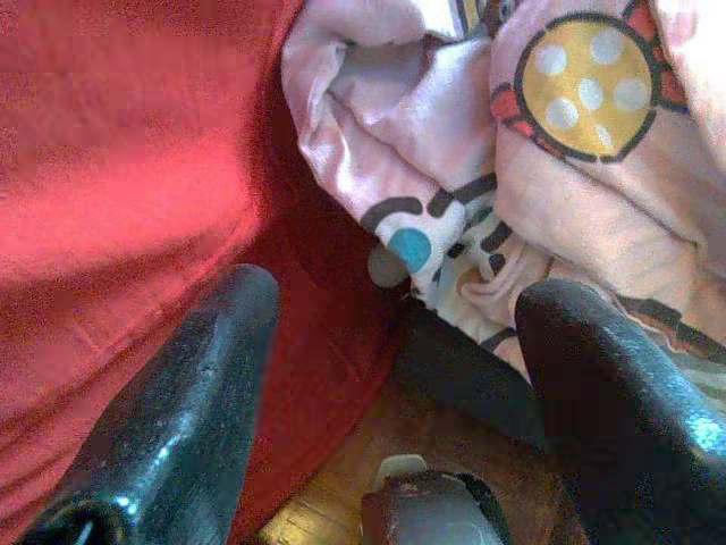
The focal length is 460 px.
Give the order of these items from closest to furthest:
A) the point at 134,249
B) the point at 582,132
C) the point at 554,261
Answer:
the point at 134,249
the point at 582,132
the point at 554,261

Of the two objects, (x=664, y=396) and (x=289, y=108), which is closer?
(x=664, y=396)

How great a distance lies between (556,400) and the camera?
0.283 ft

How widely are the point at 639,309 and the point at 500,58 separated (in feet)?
0.472

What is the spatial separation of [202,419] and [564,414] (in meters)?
0.063

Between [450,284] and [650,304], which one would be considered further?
[450,284]

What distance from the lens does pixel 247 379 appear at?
0.249ft

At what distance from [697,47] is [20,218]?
250 mm

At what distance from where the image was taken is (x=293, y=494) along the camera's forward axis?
1.842ft

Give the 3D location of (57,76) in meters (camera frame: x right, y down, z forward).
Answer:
(-0.077, -0.048, 0.114)

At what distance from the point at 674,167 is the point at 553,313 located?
6.50 inches

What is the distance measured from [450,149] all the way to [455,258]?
0.098 metres

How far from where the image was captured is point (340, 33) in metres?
0.236

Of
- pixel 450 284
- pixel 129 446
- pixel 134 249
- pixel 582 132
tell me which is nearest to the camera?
pixel 129 446

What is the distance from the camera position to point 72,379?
18.0 centimetres

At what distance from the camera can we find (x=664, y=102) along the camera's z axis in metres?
0.200

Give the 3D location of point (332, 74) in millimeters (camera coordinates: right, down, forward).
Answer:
(-17, -104, 242)

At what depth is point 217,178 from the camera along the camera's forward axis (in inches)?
8.38

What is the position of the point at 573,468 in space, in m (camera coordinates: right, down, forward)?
(0.036, 0.034, 0.079)

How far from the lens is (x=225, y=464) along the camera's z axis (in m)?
0.068

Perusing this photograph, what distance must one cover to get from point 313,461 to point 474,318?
0.331 metres

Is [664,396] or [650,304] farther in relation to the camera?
[650,304]

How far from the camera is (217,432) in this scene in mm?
64
